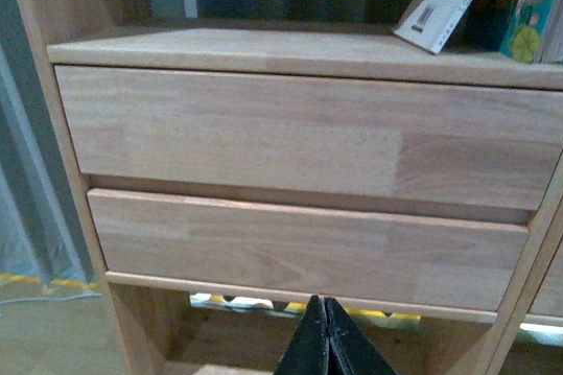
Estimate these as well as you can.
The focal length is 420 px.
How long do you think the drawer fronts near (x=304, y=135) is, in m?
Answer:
About 0.539 meters, I think.
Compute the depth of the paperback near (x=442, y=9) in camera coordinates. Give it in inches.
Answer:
That's 17.5 inches.
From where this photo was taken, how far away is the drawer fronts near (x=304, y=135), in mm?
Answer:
450 millimeters, roughly.
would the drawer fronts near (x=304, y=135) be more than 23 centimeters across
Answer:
no
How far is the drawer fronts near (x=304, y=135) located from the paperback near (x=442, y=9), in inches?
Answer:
Just about 7.9 inches.
